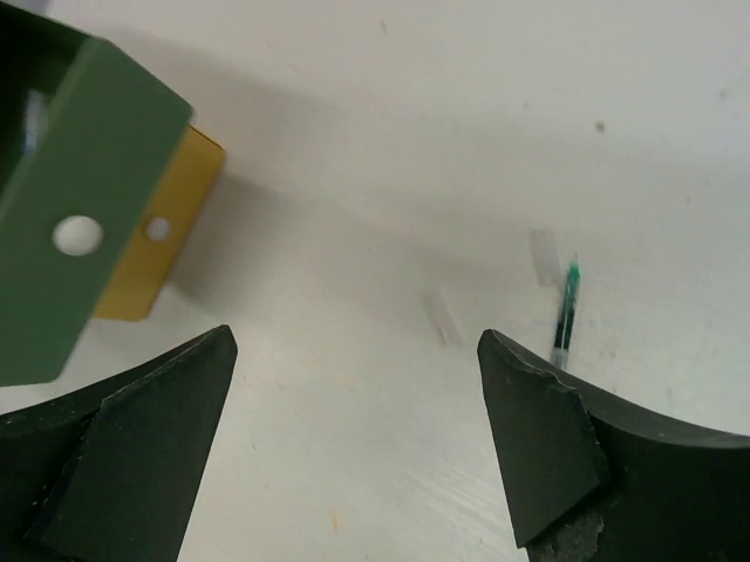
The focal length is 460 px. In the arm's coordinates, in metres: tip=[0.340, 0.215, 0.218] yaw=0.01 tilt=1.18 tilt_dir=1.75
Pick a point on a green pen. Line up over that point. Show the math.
Green pen: at (566, 314)
Going straight down, the gripper lands at: (468, 379)
Gap right in the image ~ 0.068 m
Gap up in the image ~ 0.040 m
Image right, in the arm's axes = (cos(yaw), sin(yaw)) = (cos(0.01), sin(0.01)) = (1.000, 0.010)
Image up, in the arm's axes = (-sin(yaw), cos(yaw)) = (-0.010, 1.000)
Move = gap right * image right + gap up * image up = 0.068 * (1.000, 0.010) + 0.040 * (-0.010, 1.000) = (0.068, 0.041) m
Goal = tip + move = (0.340, 0.215) + (0.068, 0.041) = (0.408, 0.256) m
Length of the move = sqrt(0.068**2 + 0.041**2) = 0.079 m
Lined up before the move (within 0.02 m)? 0.079 >= 0.02, so no
